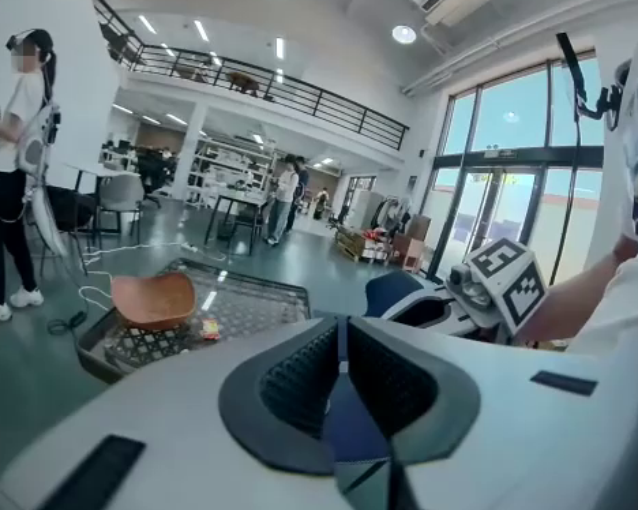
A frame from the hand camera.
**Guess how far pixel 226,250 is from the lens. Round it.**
278 cm.

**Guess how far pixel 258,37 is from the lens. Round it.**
325 cm.

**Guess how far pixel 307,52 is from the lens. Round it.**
359 cm.

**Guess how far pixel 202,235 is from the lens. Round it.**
300 cm.

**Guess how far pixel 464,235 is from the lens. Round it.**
323 cm.

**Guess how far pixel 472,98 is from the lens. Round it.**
293 cm.

